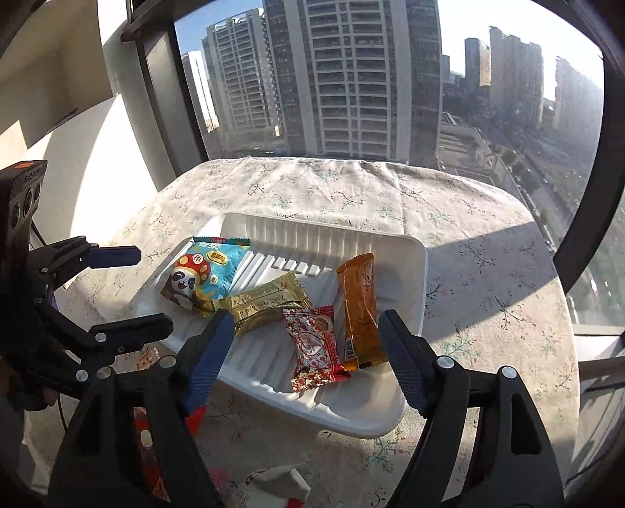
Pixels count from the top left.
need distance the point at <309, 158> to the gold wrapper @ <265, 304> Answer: 13.6 in
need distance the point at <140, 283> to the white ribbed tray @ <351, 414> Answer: 11.4 in
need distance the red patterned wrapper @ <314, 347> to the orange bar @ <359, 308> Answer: 1.8 in
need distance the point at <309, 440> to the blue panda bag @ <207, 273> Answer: 6.9 in
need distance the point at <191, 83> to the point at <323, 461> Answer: 28.9 in
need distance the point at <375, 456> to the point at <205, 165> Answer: 23.4 in
